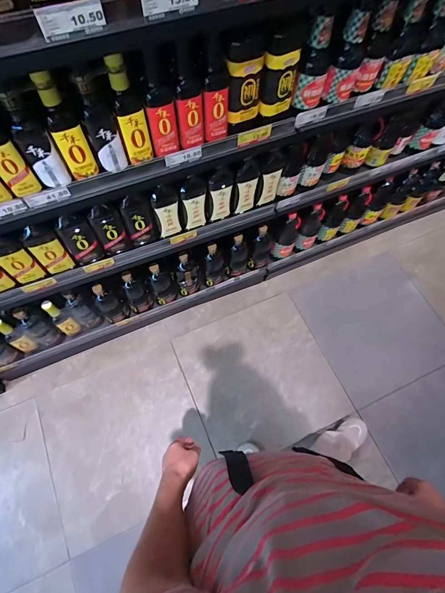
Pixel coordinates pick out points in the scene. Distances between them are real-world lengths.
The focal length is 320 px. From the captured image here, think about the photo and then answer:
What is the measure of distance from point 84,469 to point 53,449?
5.47 inches

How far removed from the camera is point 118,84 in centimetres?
58.5

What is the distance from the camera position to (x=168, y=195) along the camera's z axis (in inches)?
34.18

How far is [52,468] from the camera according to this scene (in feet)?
3.794

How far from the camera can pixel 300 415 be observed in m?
1.254

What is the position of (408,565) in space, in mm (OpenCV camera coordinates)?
(117, 168, 199)

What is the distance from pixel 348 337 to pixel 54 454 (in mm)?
1275

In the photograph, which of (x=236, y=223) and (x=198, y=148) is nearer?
(x=198, y=148)

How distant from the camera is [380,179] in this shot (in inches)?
46.99

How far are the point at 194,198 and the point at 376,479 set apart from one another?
120.1 cm

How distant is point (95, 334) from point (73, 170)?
741 mm

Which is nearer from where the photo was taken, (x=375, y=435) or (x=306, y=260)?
(x=375, y=435)

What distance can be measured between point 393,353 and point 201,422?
875 mm

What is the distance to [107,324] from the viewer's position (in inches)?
49.20

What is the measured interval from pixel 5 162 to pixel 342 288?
1.318m

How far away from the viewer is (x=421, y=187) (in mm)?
1351

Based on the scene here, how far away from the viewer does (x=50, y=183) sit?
0.677 m

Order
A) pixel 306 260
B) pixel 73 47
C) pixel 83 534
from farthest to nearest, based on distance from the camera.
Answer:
1. pixel 306 260
2. pixel 83 534
3. pixel 73 47

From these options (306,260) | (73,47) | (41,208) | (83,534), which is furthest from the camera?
(306,260)

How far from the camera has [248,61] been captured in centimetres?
65.8

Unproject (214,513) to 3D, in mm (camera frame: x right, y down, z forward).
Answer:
(-11, 285, 418)

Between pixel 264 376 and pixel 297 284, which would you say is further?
pixel 297 284

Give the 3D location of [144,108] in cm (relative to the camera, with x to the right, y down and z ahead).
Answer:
(-15.7, -37.5, 63.6)
